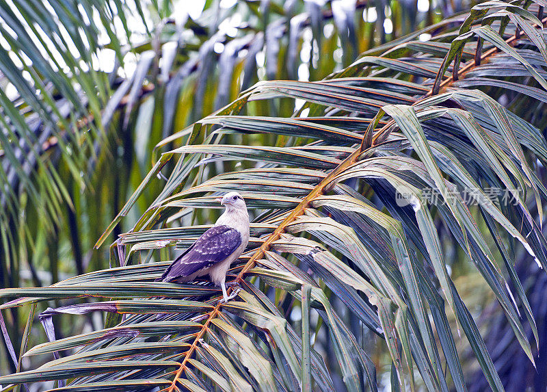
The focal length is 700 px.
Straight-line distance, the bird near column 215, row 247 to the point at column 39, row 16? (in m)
Approx. 1.095 m
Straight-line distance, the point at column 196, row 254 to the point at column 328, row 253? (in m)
Approx. 0.469 m
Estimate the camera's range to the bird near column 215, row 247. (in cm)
Approx. 219.6 cm
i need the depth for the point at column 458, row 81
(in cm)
Approx. 256.4 cm
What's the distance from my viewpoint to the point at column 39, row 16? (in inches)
Approx. 99.6 in
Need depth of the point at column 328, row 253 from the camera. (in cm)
Approx. 193.8 cm
